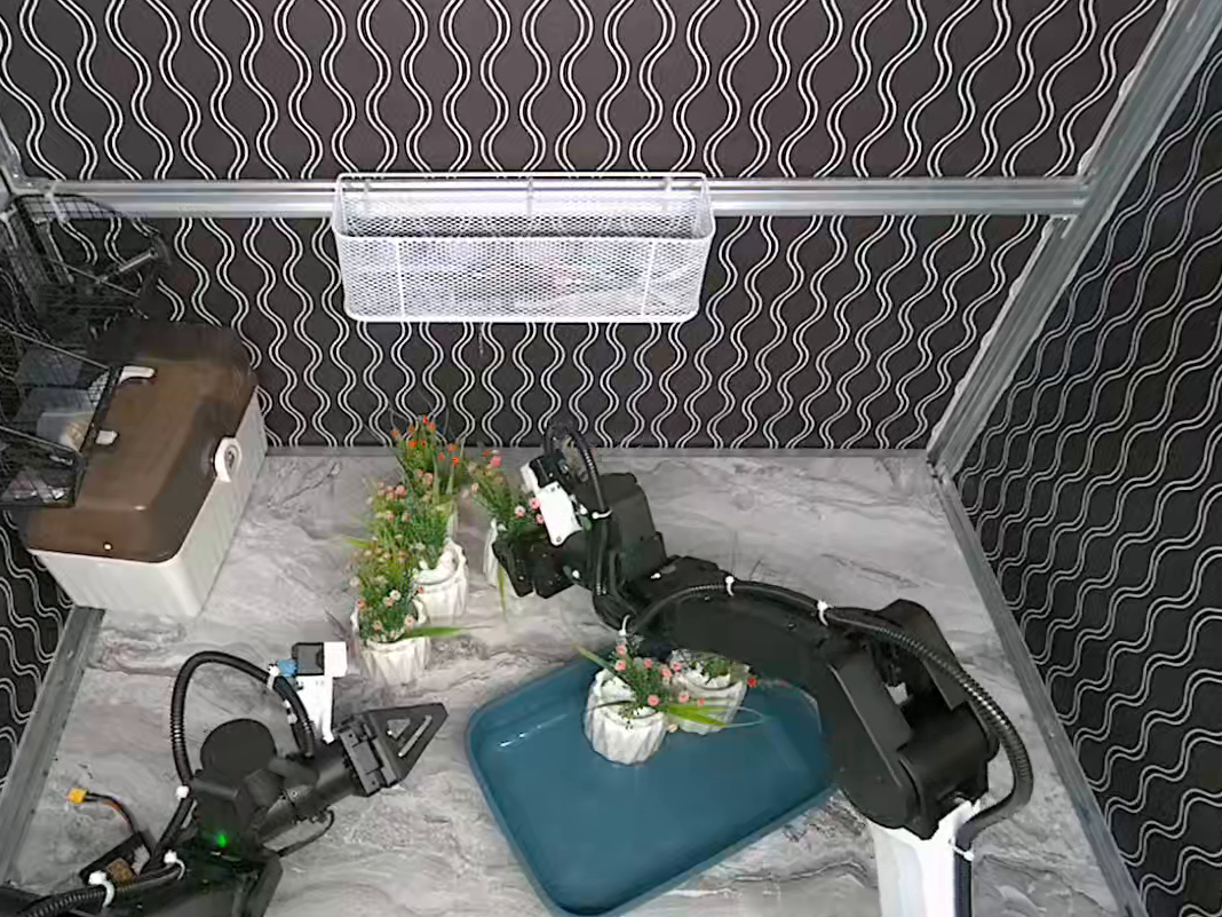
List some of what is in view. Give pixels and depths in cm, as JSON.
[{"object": "brown storage box lid", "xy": [191, 384], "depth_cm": 101.1}]
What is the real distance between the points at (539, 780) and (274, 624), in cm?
37.6
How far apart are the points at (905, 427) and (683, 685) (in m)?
0.604
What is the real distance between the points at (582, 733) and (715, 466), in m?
0.473
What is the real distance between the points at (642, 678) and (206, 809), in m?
0.439
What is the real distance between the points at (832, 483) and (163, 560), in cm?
88.1
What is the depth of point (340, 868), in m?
0.867
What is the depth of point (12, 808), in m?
0.949
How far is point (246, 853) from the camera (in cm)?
68.9
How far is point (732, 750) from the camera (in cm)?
94.4
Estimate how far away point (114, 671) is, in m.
1.004
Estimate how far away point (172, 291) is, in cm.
107.1
